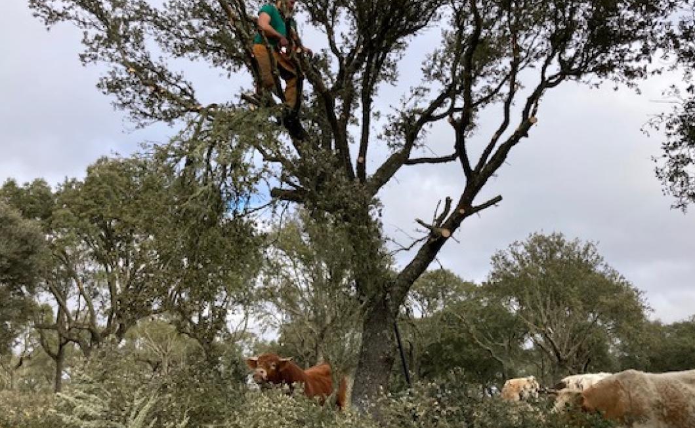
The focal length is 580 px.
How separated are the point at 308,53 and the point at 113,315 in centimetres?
1750

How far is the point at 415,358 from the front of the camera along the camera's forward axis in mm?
35717

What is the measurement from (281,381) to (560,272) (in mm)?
25367

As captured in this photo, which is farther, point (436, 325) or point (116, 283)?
point (436, 325)

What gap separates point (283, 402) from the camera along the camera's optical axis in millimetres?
6215

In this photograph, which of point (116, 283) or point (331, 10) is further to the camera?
point (116, 283)

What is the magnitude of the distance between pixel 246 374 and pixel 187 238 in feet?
6.86

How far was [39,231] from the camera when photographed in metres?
20.7

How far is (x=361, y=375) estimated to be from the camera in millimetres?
9315

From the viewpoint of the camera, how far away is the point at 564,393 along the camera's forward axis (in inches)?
340

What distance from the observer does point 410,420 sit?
248 inches

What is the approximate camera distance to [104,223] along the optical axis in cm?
2394

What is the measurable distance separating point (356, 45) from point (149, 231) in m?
5.54

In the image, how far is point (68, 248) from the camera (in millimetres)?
23968

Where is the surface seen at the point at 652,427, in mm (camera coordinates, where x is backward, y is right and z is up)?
(-7430, 4005, -2804)

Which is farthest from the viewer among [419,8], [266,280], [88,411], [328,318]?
[328,318]

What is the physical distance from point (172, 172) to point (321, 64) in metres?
5.29

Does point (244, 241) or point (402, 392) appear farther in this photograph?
point (244, 241)

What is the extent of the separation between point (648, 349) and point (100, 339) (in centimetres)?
2928

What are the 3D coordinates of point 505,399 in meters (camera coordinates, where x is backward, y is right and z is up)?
(-7.08, 1.96, -2.31)

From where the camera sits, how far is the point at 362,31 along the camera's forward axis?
11.0 metres

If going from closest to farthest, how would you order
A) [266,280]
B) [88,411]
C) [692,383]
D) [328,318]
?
1. [88,411]
2. [692,383]
3. [266,280]
4. [328,318]

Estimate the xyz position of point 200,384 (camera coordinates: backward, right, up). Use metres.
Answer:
(-7.21, -1.82, -2.12)
